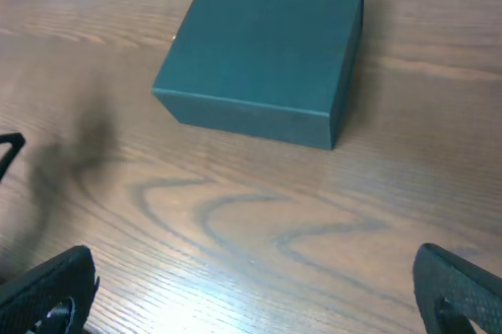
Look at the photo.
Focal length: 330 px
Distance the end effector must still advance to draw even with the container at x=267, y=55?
around 11.2 in

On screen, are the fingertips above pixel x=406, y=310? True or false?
true

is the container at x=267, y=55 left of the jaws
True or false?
false

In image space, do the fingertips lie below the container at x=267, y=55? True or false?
true

